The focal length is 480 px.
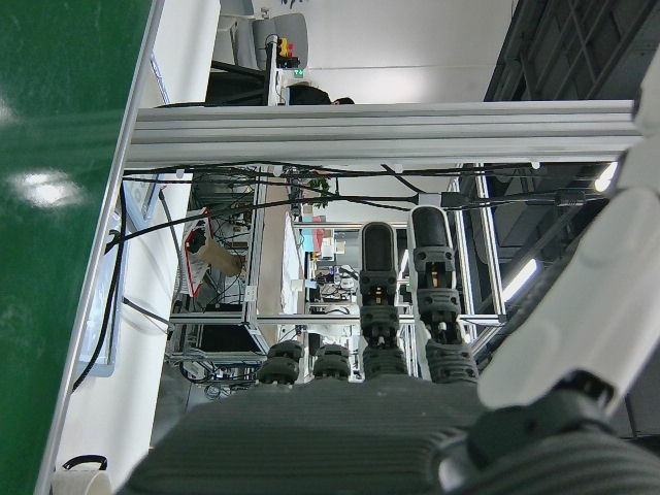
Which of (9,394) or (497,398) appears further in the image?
(9,394)

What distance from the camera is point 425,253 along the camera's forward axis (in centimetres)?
21.6

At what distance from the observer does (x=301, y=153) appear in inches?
19.42

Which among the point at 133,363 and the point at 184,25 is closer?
the point at 133,363

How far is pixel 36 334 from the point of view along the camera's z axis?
0.234 metres

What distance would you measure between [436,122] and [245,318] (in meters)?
1.783

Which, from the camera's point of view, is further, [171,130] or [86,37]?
[171,130]

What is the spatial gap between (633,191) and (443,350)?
11.5 cm

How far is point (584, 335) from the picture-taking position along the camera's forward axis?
0.242ft

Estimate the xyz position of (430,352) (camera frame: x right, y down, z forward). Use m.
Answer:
(0.038, 0.039, 0.185)

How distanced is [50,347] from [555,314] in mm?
250

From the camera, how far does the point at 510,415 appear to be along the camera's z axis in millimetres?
76

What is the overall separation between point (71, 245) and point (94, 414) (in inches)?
25.67

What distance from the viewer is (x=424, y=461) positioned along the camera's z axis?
77 millimetres

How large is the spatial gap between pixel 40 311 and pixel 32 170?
70 mm

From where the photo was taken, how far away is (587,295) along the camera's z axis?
76 millimetres

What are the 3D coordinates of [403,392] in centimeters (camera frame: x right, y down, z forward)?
(1.5, 2.9, 9.8)

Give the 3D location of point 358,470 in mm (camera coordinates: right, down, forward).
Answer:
(4, 35, 76)

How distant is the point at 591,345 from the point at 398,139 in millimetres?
436

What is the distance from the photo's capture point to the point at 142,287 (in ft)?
3.278

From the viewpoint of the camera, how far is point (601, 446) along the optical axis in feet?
0.220

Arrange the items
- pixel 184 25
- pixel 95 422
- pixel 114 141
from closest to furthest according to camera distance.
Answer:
pixel 114 141 < pixel 95 422 < pixel 184 25

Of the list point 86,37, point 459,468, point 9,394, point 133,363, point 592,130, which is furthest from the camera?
point 133,363
